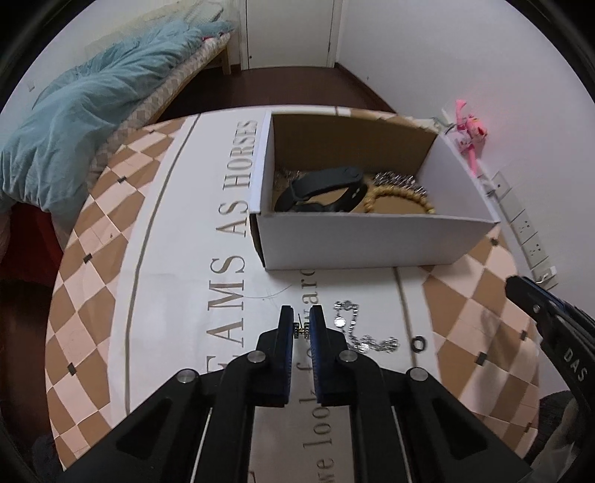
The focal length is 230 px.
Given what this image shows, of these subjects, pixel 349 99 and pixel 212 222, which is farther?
pixel 349 99

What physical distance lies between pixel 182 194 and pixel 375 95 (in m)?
1.607

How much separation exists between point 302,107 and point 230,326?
33.3 centimetres

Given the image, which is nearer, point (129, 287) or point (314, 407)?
point (314, 407)

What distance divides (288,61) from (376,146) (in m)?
2.307

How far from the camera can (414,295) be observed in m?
0.170

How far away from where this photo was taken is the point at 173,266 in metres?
0.172

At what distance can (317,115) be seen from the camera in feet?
0.579

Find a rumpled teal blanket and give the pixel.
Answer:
(86, 112)

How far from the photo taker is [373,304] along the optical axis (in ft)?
0.544

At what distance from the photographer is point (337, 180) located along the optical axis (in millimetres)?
152

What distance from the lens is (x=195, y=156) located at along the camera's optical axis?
0.799ft

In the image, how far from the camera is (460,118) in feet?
1.877

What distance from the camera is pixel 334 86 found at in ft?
4.733

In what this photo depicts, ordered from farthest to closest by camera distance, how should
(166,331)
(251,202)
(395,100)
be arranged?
1. (395,100)
2. (166,331)
3. (251,202)

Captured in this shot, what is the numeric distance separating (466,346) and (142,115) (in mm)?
707

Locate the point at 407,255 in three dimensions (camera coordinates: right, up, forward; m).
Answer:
(0.084, -0.002, 0.164)

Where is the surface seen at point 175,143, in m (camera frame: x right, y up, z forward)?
(-0.174, 0.154, 0.261)
